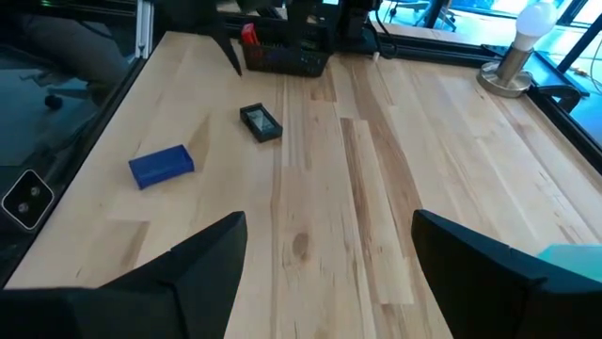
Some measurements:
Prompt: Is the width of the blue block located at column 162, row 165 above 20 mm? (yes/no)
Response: Yes

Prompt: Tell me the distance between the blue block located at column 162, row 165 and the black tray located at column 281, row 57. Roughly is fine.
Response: I'd say 271 mm.

